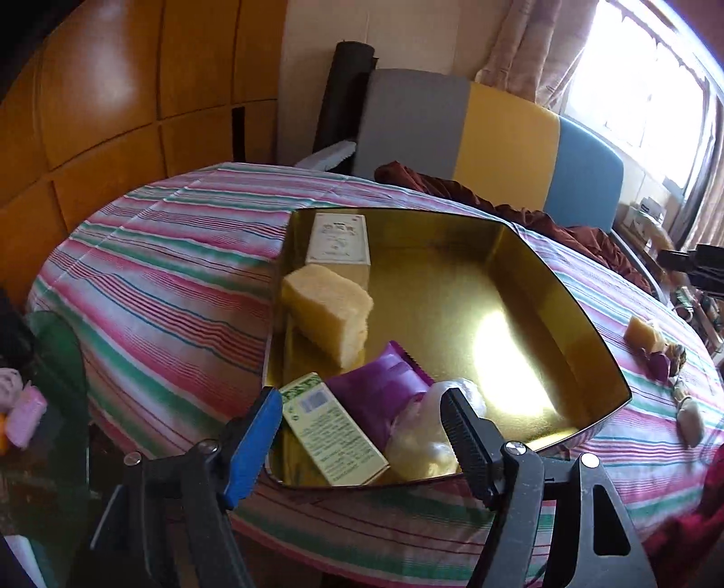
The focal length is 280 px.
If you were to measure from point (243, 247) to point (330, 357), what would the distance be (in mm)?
202

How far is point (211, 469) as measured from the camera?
0.061 m

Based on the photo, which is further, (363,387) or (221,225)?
(221,225)

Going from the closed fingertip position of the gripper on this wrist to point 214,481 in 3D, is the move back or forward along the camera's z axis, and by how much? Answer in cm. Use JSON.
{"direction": "back", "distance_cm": 7.2}

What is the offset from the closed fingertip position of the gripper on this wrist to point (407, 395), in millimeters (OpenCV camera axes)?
(29, 12, 28)

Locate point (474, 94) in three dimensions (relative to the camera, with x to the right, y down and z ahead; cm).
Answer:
(41.9, -80.8, 70.3)

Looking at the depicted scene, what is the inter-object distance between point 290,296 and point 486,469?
0.154m

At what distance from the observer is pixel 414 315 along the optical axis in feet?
0.828

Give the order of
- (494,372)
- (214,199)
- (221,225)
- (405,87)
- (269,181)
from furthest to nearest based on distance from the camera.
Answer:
(405,87)
(269,181)
(214,199)
(221,225)
(494,372)

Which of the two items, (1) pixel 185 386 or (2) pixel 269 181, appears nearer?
(1) pixel 185 386

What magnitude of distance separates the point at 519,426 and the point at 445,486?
81 mm

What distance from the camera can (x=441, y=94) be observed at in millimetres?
737

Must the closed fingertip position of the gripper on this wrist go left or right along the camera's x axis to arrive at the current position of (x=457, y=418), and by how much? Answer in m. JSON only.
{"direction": "right", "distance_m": 0.035}

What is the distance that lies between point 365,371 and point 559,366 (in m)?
0.208

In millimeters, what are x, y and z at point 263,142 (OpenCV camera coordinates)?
(-456, -820, 1065)

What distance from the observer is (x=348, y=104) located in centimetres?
86.5

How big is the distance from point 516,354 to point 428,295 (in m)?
0.107

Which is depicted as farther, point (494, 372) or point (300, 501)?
point (494, 372)

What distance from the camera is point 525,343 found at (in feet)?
0.792

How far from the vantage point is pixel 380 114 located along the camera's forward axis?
0.828 metres

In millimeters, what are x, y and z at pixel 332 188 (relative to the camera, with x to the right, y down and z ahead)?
(-50, -232, 467)

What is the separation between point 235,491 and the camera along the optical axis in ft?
0.199

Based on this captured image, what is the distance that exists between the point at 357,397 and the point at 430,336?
0.104 metres

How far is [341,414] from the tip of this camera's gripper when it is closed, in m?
0.025

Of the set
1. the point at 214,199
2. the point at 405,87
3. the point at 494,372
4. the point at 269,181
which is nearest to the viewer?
the point at 494,372

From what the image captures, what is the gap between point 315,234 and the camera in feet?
0.798

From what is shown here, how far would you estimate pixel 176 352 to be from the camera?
19.5 centimetres
